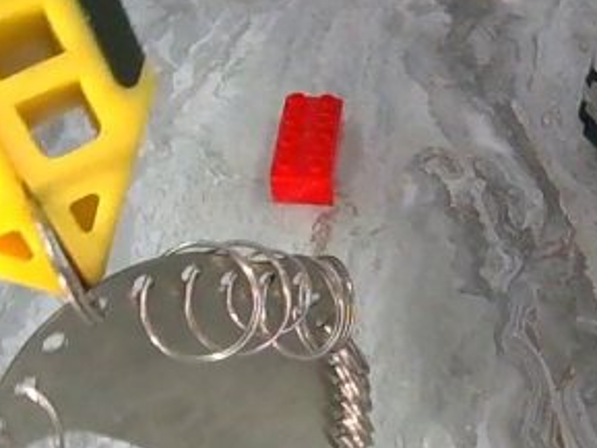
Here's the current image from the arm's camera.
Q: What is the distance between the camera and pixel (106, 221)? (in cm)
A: 14.2 centimeters
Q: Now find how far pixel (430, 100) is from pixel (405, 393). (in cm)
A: 19.6 centimeters
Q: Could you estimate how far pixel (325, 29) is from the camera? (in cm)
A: 52.5 centimeters
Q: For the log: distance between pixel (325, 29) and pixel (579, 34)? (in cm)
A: 16.5 centimeters
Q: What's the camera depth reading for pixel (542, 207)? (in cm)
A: 41.6 centimeters
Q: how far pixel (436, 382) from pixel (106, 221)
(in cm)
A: 24.3 centimeters
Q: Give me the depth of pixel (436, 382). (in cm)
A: 35.4 centimeters
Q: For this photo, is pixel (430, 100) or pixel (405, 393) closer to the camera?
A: pixel (405, 393)
